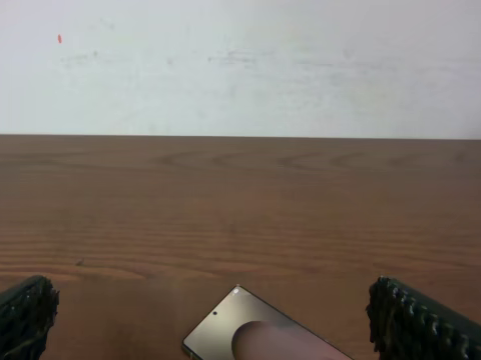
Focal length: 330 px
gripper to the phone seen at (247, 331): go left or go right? Right
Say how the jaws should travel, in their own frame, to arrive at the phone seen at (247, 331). 2.7 cm to the right / 15.4 cm down / 11.1 cm forward
